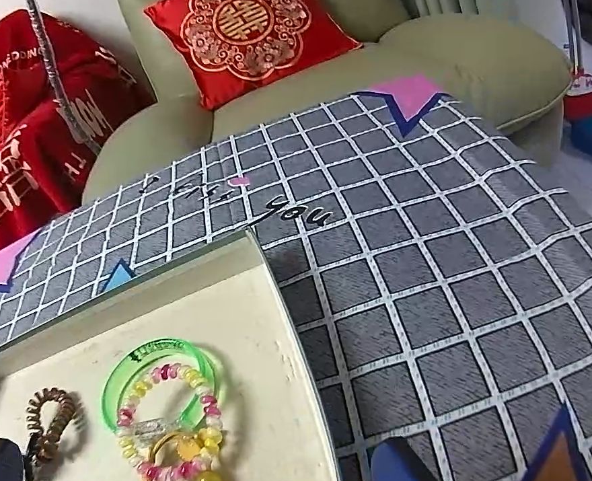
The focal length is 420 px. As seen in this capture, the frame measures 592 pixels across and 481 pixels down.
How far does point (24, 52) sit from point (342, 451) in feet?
5.211

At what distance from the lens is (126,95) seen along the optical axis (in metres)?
1.322

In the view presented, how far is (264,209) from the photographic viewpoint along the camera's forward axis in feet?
1.195

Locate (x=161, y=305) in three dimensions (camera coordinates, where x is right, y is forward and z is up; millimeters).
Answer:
(-103, 302, -49)

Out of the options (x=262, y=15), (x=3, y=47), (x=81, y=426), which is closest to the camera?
(x=81, y=426)

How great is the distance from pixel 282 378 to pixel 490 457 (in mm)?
127

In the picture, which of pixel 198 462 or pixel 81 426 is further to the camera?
pixel 81 426

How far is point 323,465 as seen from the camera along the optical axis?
0.186 meters

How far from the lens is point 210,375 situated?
0.236 metres

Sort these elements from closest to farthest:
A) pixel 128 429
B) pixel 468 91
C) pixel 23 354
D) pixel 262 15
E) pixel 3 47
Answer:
pixel 128 429 < pixel 23 354 < pixel 468 91 < pixel 262 15 < pixel 3 47

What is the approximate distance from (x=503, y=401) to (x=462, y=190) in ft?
0.592

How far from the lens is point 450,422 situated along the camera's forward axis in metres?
0.188

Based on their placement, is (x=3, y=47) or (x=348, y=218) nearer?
(x=348, y=218)

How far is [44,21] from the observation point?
119.0 centimetres

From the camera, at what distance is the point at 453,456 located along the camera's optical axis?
17.4 cm

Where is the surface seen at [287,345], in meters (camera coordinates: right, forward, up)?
(-0.004, 0.249, -0.064)

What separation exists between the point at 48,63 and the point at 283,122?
0.571 meters

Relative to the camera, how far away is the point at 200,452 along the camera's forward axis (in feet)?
0.625

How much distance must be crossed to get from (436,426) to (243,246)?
178 millimetres

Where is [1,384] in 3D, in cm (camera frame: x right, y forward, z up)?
(-26.4, 28.8, -12.3)

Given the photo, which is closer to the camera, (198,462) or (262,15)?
(198,462)

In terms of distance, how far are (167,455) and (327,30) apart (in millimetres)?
972

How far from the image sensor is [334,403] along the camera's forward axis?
0.214m
